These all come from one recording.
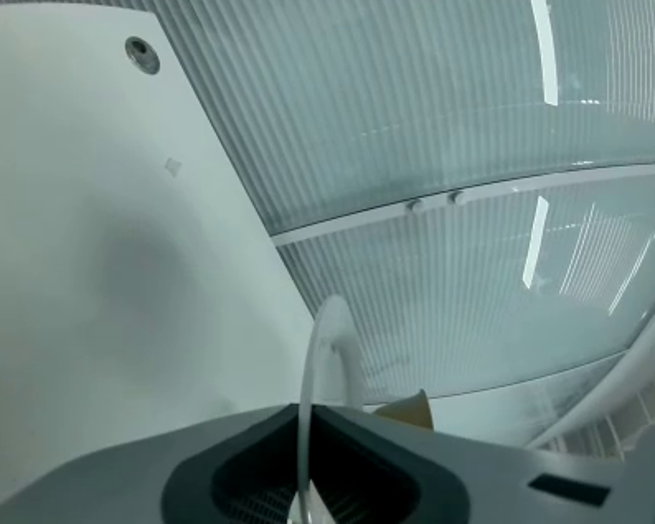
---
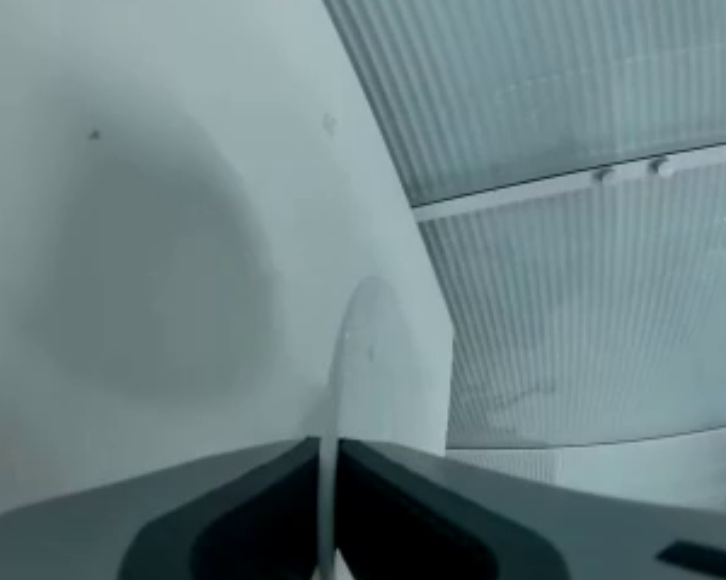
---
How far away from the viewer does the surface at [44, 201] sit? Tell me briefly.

Maybe 106 mm.

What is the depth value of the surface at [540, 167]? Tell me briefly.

I'd say 565 mm.

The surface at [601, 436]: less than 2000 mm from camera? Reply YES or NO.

YES

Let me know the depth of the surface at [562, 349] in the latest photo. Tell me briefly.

Around 864 mm.

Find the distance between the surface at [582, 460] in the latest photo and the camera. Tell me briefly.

1265 mm or so.

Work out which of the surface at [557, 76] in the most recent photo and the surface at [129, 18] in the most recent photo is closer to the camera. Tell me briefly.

I'd say the surface at [129, 18] in the most recent photo.

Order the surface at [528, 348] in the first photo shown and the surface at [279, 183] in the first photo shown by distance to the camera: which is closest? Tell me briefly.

the surface at [279, 183] in the first photo shown

